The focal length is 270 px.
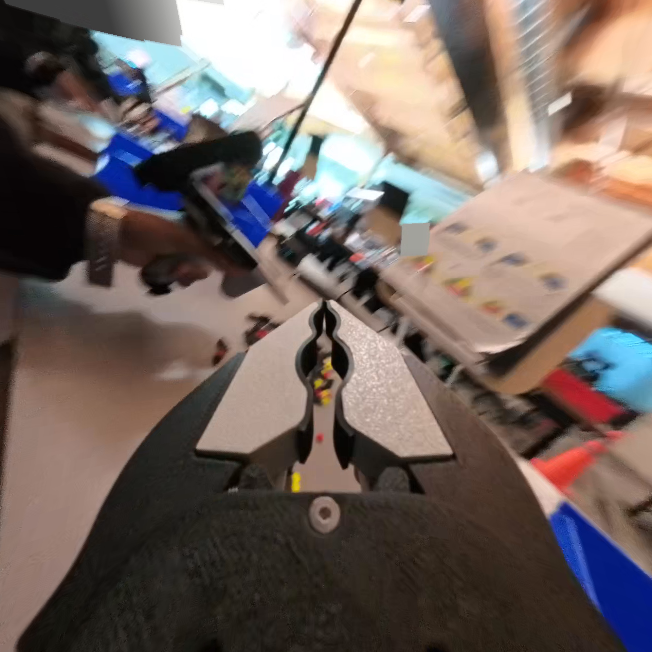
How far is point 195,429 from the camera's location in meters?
0.07

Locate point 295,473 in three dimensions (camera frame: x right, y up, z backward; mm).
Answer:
(-27, -132, -245)

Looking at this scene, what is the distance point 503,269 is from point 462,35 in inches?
137.02

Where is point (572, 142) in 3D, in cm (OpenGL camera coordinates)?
(300.5, 223.6, -333.2)

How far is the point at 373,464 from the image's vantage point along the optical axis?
7.0 centimetres

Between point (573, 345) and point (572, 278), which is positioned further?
point (572, 278)

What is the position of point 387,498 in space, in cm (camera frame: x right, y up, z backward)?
(1.2, -3.3, -5.2)

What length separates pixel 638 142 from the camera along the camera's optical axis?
293.0 cm

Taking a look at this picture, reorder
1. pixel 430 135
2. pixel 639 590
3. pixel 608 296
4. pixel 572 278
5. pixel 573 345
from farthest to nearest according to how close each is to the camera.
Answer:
1. pixel 430 135
2. pixel 608 296
3. pixel 572 278
4. pixel 573 345
5. pixel 639 590

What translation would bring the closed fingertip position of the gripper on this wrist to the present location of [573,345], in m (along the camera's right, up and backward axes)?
(0.387, -0.045, -0.274)

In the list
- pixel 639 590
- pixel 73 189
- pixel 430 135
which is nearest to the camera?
pixel 73 189

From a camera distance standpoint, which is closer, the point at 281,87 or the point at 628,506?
the point at 628,506

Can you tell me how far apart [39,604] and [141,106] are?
48.13 inches

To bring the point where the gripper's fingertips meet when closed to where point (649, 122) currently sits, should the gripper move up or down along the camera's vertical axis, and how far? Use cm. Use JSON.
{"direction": "up", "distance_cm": 194.9}

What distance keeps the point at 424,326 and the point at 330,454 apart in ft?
1.00

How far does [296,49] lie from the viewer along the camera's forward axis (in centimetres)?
466.5

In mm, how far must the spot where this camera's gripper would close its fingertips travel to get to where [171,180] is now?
224

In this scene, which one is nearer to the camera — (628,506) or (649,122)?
(649,122)

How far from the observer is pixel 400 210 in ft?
6.75

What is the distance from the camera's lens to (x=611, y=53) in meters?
2.40

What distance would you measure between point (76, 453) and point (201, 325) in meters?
0.20

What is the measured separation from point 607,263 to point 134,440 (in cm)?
70.3

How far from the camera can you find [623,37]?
2288 mm

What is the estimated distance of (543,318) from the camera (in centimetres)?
45.2

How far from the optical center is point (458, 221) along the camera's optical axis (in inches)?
23.02

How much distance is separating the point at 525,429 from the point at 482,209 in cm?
384.6

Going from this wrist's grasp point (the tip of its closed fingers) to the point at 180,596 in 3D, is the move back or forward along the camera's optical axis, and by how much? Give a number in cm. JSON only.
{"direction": "back", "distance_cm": 11.2}
